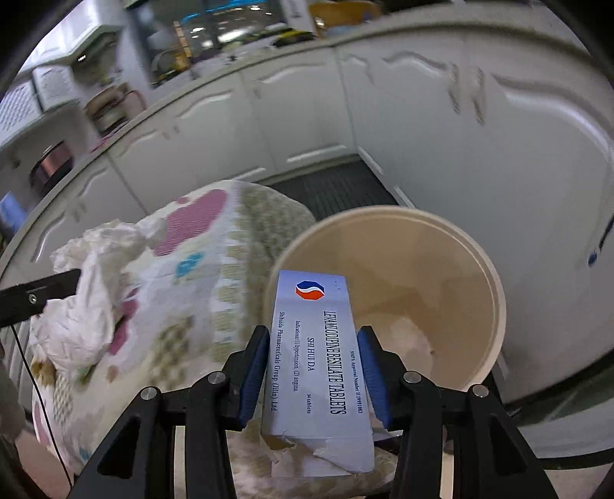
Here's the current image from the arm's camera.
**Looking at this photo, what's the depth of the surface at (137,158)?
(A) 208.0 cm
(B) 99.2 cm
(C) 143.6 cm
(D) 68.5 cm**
B

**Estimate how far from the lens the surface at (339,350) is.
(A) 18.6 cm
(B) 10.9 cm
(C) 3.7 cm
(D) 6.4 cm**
B

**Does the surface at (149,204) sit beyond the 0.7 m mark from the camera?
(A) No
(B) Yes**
B

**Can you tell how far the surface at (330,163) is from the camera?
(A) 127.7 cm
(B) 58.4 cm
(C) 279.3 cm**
A

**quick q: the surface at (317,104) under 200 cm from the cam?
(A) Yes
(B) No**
A

